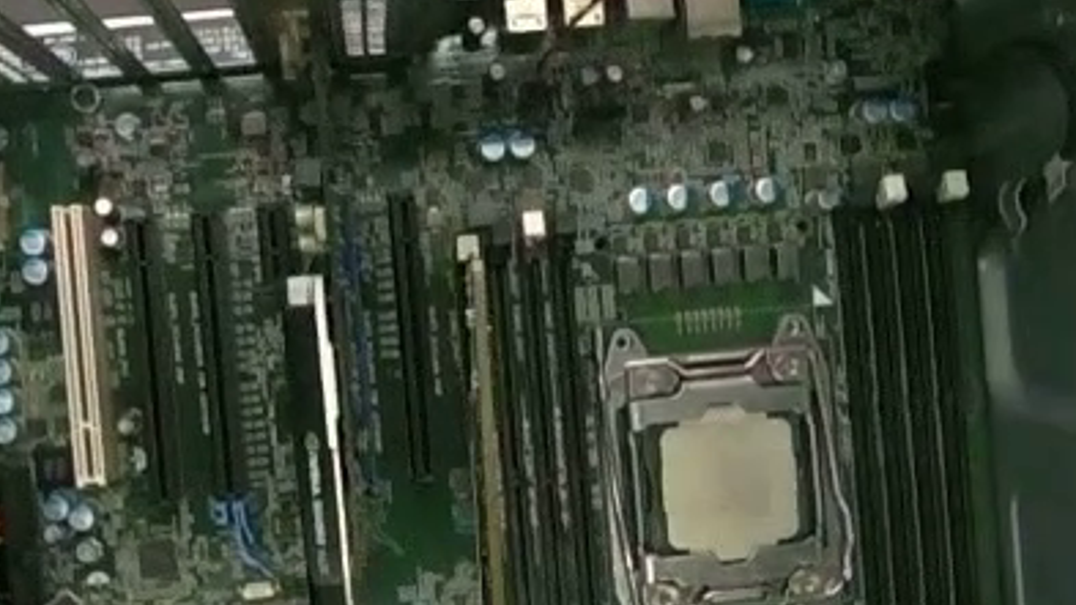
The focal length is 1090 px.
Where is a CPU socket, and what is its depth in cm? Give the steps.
Pixel: (726, 491)
Endpoints: (610, 489), (836, 462)
Apparent size = sqrt((836 - 610)**2 + (489 - 462)**2) = 228 px
Actual size ~ 7.4 cm
Depth = focal length * actual size / apparent size = 1090 * 7.4 / 228 = 35.4 cm
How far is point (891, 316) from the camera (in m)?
0.352
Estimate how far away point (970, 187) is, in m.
0.356
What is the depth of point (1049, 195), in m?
0.315
